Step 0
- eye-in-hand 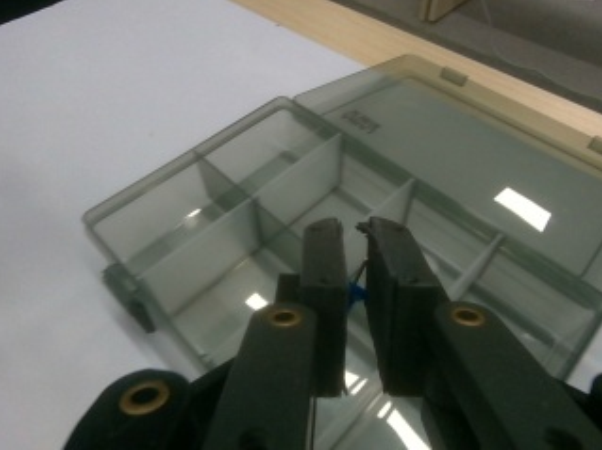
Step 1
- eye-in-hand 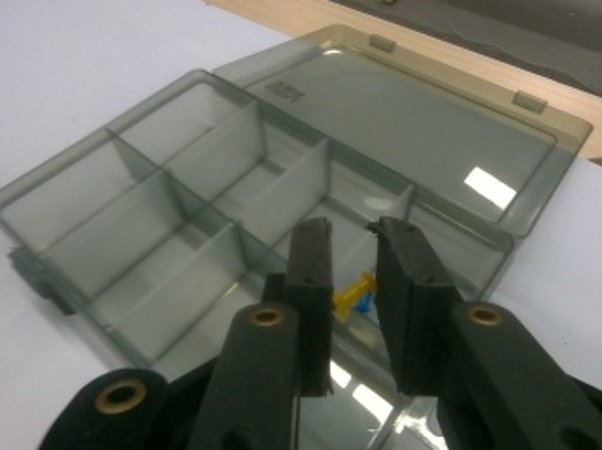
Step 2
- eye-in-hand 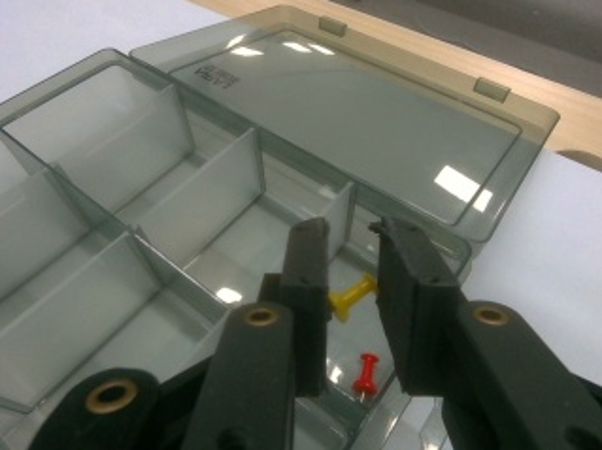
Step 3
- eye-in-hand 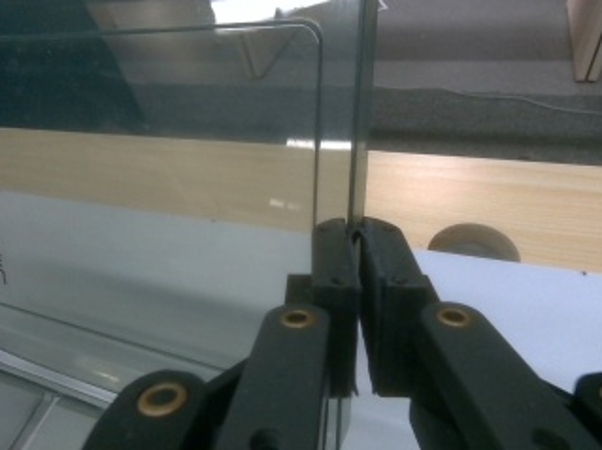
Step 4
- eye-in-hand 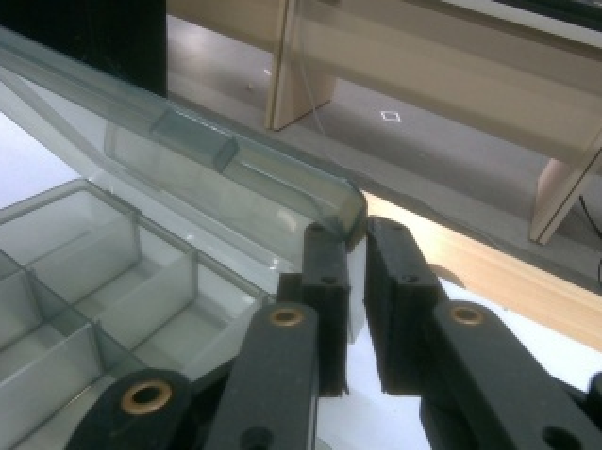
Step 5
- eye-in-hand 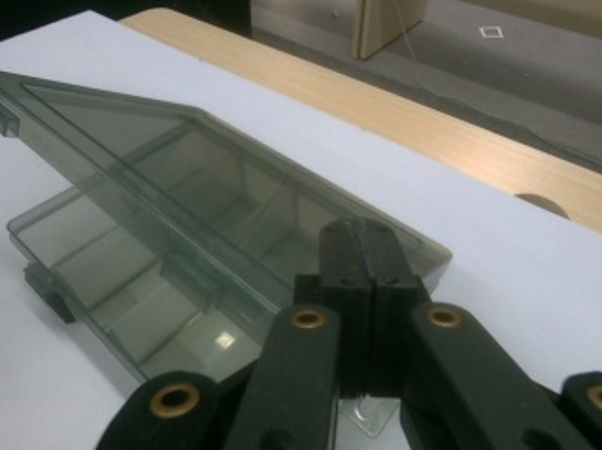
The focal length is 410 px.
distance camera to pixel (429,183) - 30.4 cm
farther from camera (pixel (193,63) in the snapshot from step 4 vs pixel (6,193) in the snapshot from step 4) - pixel (193,63) in the snapshot from step 4
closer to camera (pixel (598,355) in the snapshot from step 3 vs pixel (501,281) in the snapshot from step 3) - pixel (598,355) in the snapshot from step 3
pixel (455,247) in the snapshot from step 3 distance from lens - 23.3 cm
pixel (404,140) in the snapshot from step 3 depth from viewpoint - 130.1 cm
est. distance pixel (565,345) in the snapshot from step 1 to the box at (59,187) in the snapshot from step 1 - 25.2 cm
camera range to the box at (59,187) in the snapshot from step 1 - 21.0 cm
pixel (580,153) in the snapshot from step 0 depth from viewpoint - 26.0 cm
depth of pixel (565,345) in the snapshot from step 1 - 17.8 cm
